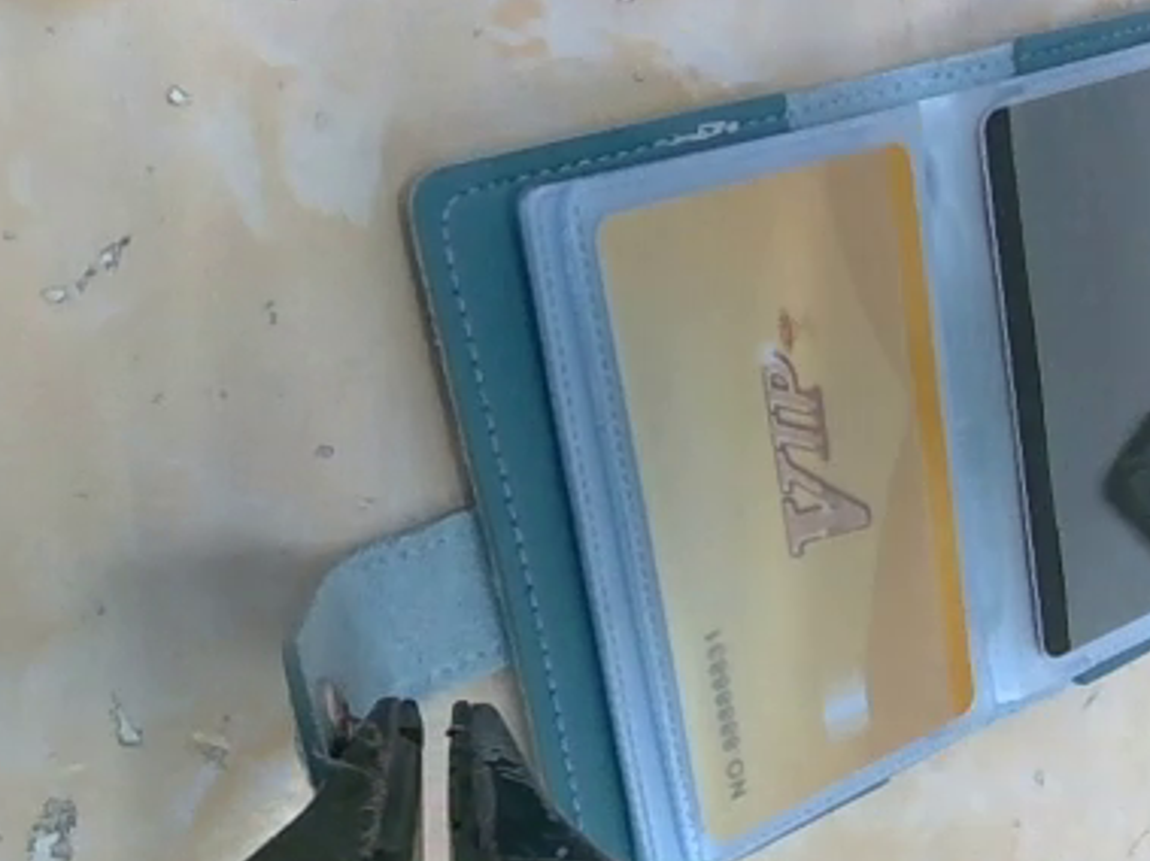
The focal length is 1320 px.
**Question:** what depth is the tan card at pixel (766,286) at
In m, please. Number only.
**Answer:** 0.170

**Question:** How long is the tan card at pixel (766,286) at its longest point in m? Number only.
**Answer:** 0.084

